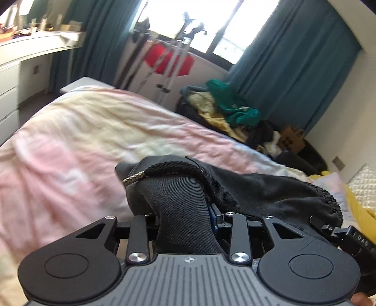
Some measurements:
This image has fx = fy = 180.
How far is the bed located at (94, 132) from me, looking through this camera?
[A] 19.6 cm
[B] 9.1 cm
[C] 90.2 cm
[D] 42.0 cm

D

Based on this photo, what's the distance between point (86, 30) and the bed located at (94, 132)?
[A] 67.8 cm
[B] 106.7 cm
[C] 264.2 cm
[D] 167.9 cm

D

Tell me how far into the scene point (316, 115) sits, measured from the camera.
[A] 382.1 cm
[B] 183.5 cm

B

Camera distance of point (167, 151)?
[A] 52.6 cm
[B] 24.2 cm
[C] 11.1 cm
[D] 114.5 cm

A

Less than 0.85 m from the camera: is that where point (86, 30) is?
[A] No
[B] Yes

A

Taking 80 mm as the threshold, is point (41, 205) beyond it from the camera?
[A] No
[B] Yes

B

